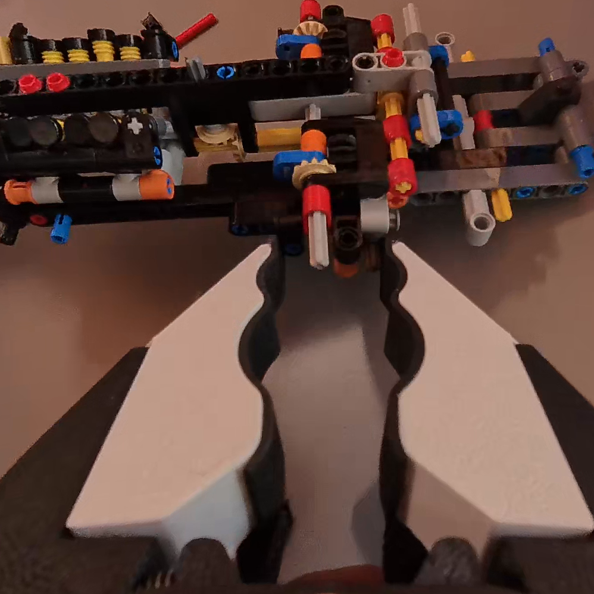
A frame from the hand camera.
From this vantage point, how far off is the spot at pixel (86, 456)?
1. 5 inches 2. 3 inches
2
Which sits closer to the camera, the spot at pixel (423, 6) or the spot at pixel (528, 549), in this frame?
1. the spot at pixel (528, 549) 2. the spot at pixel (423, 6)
1
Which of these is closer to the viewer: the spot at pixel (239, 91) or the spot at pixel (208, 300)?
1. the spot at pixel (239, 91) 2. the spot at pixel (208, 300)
2
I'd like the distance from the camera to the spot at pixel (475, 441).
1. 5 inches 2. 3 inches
2
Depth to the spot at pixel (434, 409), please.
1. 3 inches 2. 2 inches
1
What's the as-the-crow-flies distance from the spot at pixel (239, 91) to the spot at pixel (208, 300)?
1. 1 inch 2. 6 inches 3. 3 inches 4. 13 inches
3
